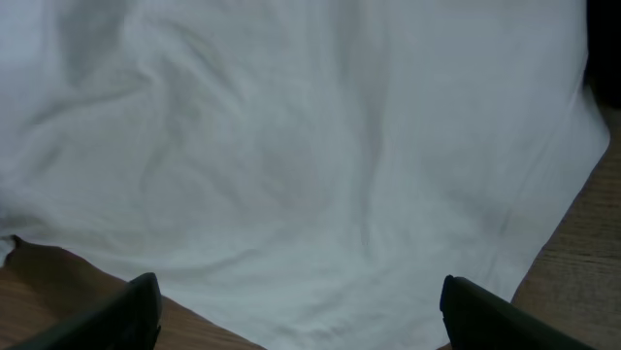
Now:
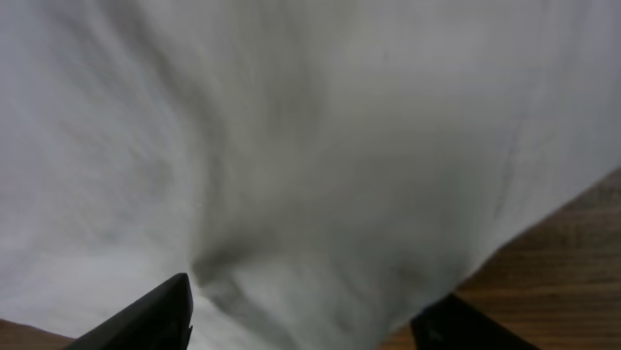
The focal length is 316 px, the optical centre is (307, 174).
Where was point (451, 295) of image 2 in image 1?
on the gripper
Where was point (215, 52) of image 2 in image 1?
[385, 250]
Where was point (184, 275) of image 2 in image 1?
on the gripper
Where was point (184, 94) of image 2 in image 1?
[367, 256]
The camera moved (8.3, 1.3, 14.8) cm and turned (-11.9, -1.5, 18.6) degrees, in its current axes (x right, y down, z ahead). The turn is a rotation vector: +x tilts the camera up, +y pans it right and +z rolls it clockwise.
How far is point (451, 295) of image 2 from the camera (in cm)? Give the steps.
Same point in image 1: it moves with the camera, so can't triangulate
Depth ≈ 7.7 cm
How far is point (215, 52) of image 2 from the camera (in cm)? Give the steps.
Same point in image 1: (385, 250)
Lens distortion: small
With the camera's turn undone = (385, 250) rotated by (11.9, 1.5, -18.6) degrees = (402, 155)
Disparity in x = 402 - 215 = 187 px
Pixels from centre = 402 - 307 = 95 px
Depth = (focal length * move right - pixels from centre * move ahead) / disparity = (316 * 8.3 - 95 * 14.8) / 187 = (2622.8 - 1406) / 187 = 1216.8 / 187 = 6.5 cm
